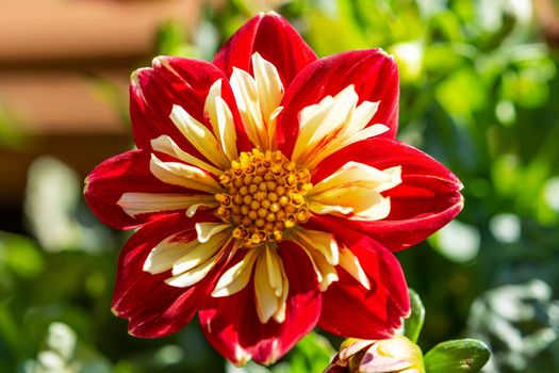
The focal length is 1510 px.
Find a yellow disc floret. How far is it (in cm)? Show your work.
Pixel: (263, 196)
Endpoints: (236, 238), (286, 159)
Span in pixels = √((286 - 236)² + (238 - 159)²) = 93 px
Actual span ≈ 2.1 cm
Depth = focal length · actual span / span in pixels = 1510 · 2.1 / 93 = 34.1 cm
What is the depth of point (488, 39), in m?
0.444
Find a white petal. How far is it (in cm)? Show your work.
Pixel: (355, 192)
Endpoints: (308, 199), (400, 182)
Span in pixels = √((400 - 308)² + (199 - 182)²) = 94 px
Actual span ≈ 2.0 cm
Depth = focal length · actual span / span in pixels = 1510 · 2.0 / 94 = 32.1 cm
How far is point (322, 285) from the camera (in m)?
0.323
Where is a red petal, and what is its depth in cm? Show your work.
Pixel: (407, 198)
Endpoints: (327, 158), (454, 216)
Span in pixels = √((454 - 327)² + (216 - 158)²) = 140 px
Actual span ≈ 3.0 cm
Depth = focal length · actual span / span in pixels = 1510 · 3.0 / 140 = 32.4 cm
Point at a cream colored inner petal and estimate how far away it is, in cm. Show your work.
Pixel: (163, 203)
Endpoints: (117, 204), (216, 201)
Span in pixels = √((216 - 117)² + (204 - 201)²) = 99 px
Actual span ≈ 2.2 cm
Depth = focal length · actual span / span in pixels = 1510 · 2.2 / 99 = 33.6 cm
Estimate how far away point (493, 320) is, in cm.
40.1
